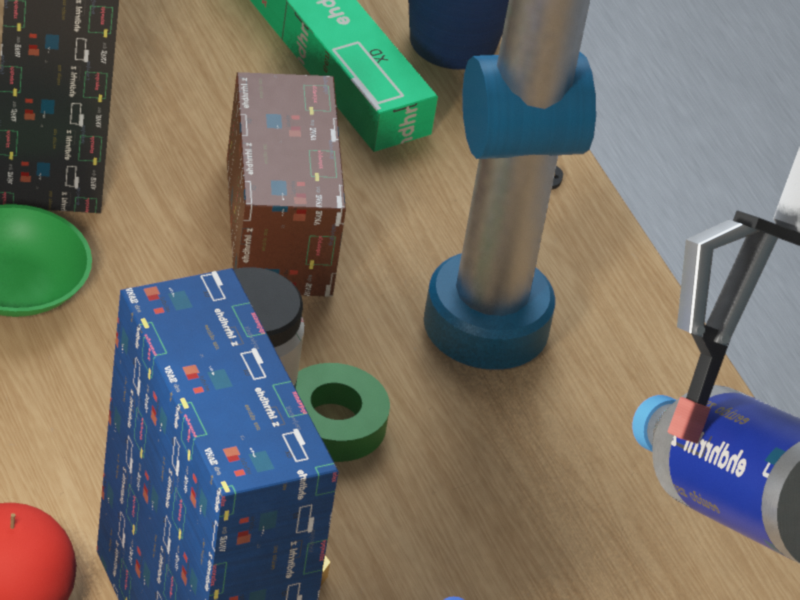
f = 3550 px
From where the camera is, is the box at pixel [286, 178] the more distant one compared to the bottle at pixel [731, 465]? yep
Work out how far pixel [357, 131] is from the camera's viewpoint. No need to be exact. The camera depth at pixel [357, 131] is 2.4 meters.
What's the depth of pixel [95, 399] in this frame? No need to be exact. Pixel [95, 399] lies at roughly 2.2 meters from the camera.
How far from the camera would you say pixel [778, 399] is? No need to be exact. The estimated depth of pixel [778, 399] from the camera is 3.2 meters.
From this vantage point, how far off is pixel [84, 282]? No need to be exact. The range from the camera to pixel [84, 282] is 2.2 meters.
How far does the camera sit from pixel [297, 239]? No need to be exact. The camera sees pixel [297, 239] at a depth of 2.2 meters.
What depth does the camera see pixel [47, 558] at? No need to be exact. Along the camera's viewing axis, pixel [47, 558] is 2.0 meters out.
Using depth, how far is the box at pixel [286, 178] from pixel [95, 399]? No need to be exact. The estimated distance from pixel [95, 399] to the box at pixel [286, 178] is 0.2 meters.
